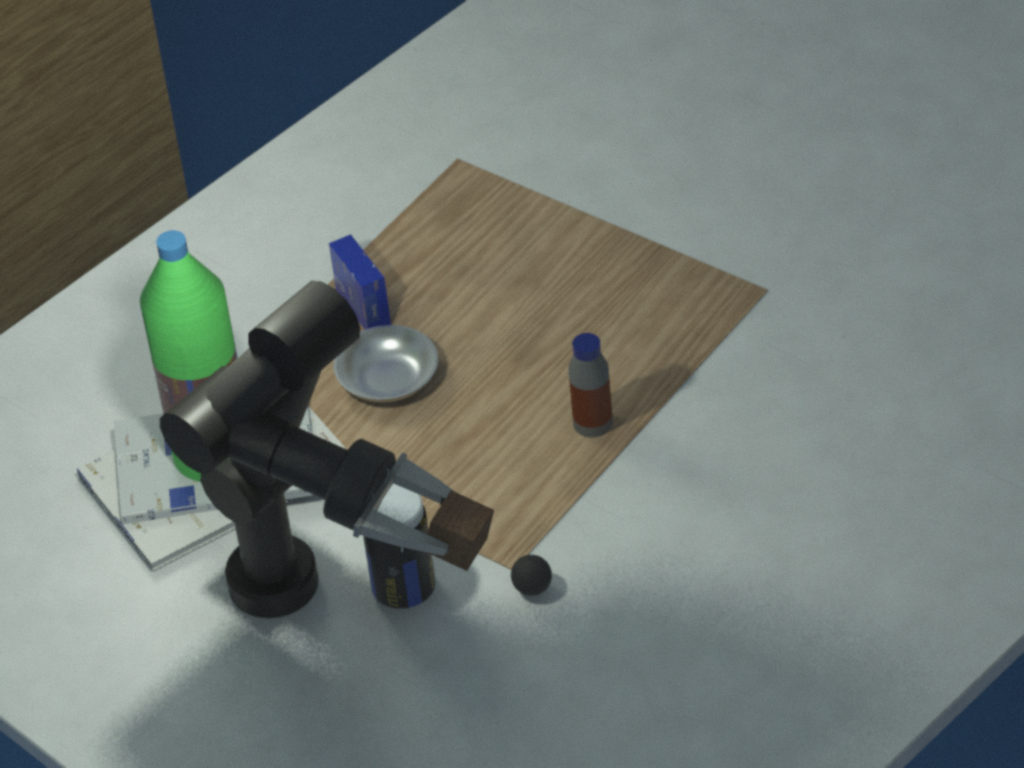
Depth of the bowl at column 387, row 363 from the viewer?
around 12 ft
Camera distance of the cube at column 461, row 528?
around 10 ft
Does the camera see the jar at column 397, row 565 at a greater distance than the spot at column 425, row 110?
no
